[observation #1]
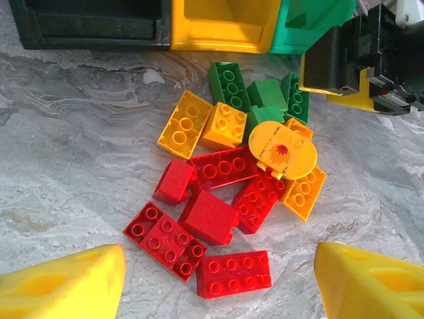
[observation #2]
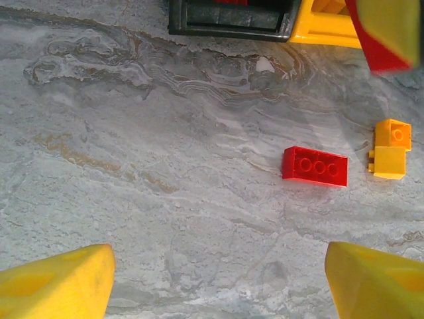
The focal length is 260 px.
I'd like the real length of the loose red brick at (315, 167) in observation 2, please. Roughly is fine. 7 centimetres or so.
